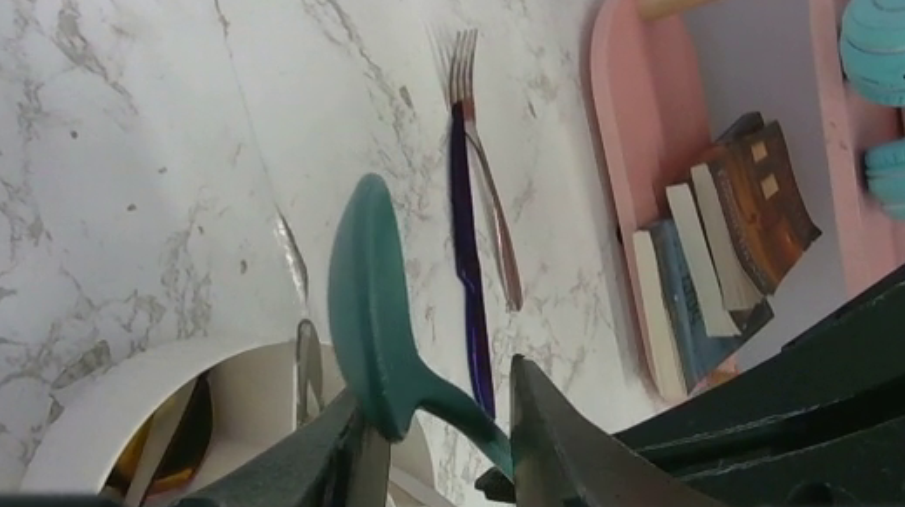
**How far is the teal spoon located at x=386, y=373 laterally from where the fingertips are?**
0.010 meters left.

